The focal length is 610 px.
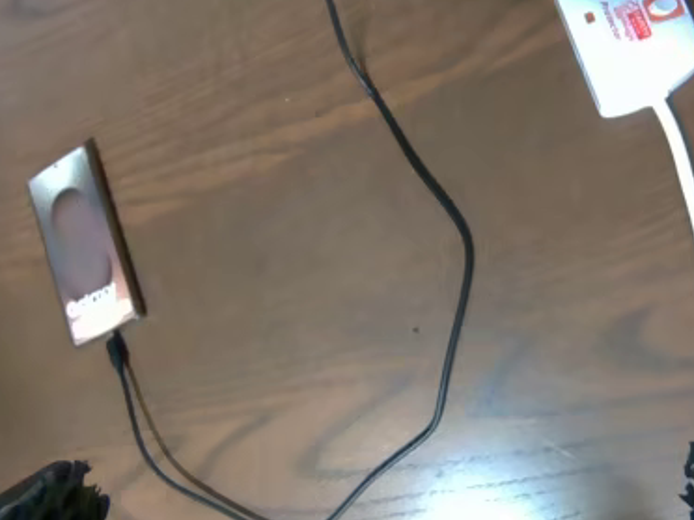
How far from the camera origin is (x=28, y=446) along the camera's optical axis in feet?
1.796

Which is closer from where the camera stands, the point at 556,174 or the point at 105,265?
the point at 556,174

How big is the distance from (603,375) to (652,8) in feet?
0.725

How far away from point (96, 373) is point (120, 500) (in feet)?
0.354

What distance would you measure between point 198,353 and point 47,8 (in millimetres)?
351

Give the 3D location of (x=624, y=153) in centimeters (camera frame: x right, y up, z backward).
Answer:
(17.3, 6.6, -37.2)

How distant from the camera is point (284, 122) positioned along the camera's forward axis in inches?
18.28

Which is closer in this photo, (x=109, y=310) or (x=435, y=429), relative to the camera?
(x=435, y=429)

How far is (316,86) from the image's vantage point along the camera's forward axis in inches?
17.94

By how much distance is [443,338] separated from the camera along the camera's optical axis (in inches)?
16.12

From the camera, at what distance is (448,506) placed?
15.83 inches

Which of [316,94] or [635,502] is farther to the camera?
[316,94]

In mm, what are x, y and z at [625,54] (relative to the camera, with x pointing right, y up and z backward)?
(165, 121, -352)

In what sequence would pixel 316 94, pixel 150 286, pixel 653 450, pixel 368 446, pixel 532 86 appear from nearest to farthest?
pixel 653 450 → pixel 532 86 → pixel 368 446 → pixel 316 94 → pixel 150 286

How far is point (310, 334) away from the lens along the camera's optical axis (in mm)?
447

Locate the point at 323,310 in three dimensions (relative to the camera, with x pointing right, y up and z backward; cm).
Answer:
(-1.7, -3.7, -44.5)

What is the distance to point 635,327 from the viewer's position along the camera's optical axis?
1.192 feet

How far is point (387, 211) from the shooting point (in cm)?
42.9

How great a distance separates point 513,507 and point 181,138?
373 mm

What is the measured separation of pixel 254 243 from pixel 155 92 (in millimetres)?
160

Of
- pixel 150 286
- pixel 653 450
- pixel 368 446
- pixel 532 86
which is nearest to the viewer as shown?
pixel 653 450

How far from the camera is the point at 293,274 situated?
1.492 feet

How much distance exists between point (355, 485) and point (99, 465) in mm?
234
